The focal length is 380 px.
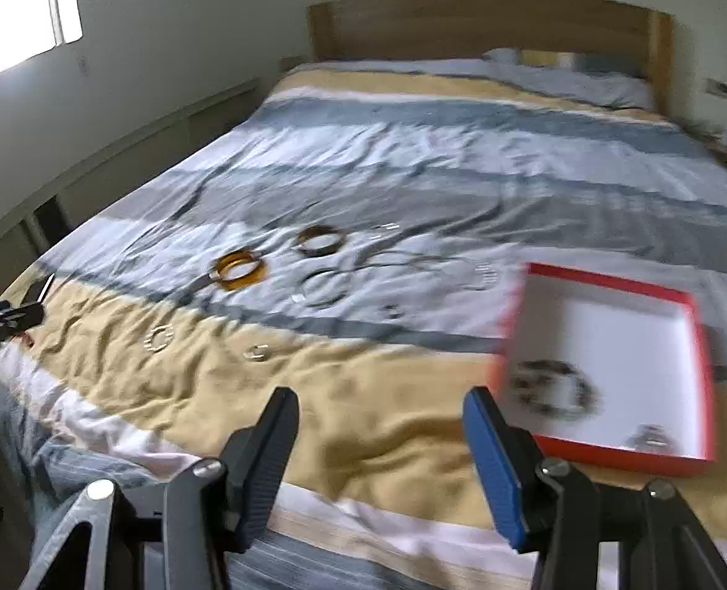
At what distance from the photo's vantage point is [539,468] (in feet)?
0.23

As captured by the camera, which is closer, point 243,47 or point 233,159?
point 233,159

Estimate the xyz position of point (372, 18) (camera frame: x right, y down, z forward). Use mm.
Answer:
(26, -1404, 1555)

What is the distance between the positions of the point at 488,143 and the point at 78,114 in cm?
149.9

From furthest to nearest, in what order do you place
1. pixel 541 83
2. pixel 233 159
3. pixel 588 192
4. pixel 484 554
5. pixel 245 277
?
1. pixel 541 83
2. pixel 233 159
3. pixel 588 192
4. pixel 245 277
5. pixel 484 554

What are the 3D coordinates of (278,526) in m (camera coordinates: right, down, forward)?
(-0.063, 0.168, 0.234)

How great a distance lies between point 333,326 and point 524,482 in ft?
1.13

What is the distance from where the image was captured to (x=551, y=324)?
0.36 m

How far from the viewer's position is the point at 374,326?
398 millimetres

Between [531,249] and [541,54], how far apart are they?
146.9 centimetres

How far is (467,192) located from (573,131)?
569 mm

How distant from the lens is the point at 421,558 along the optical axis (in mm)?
206

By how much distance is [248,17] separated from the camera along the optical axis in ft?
5.78

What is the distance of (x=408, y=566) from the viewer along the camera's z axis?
7.89 inches

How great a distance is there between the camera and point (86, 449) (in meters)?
0.31

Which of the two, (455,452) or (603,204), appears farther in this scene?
(603,204)

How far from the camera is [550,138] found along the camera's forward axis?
82.3 cm

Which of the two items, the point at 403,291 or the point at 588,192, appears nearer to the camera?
the point at 403,291

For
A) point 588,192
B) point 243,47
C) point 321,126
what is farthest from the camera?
point 243,47

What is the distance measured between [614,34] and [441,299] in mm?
1764

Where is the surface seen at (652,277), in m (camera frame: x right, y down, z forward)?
(0.366, -0.023, 0.382)

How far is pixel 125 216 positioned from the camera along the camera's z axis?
749 millimetres

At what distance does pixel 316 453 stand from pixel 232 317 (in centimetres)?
22.6
